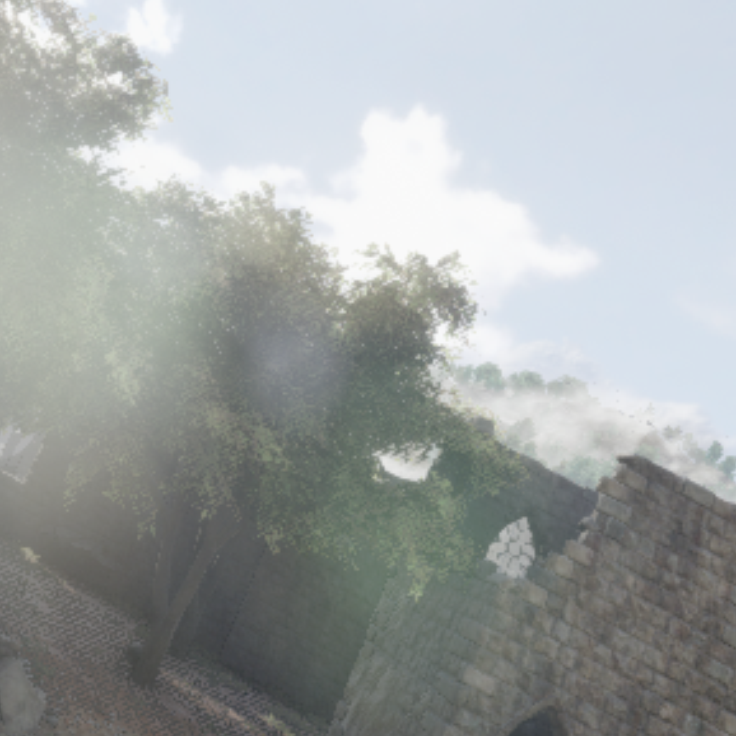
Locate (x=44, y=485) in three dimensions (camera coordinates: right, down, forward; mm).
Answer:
(-11828, 4191, 28924)

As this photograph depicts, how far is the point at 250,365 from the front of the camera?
18.3m

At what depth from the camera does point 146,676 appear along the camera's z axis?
19.3 meters

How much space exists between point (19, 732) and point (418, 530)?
831 cm

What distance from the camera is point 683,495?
21.1 metres

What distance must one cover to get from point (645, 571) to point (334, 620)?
14.8 metres

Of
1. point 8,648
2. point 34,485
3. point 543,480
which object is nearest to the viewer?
point 8,648

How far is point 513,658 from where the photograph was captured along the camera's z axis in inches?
761

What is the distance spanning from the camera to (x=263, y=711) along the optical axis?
2560cm

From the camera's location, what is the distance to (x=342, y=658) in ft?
106

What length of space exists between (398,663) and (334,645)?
36.1 ft

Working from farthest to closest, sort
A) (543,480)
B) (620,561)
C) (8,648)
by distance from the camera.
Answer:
1. (543,480)
2. (620,561)
3. (8,648)

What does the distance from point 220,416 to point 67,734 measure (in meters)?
6.30

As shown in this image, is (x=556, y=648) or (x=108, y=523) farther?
(x=108, y=523)

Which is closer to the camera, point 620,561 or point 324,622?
point 620,561

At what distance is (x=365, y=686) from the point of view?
905 inches

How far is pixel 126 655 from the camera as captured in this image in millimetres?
21047

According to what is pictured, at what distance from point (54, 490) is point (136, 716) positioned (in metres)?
13.7

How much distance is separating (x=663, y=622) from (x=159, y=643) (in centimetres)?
1120

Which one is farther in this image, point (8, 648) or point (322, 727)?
point (322, 727)

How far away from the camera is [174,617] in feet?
64.3

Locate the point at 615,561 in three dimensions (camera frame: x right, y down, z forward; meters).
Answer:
(5.18, 4.05, 20.35)

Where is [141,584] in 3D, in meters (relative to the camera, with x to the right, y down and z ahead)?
(-8.35, 7.61, 29.85)
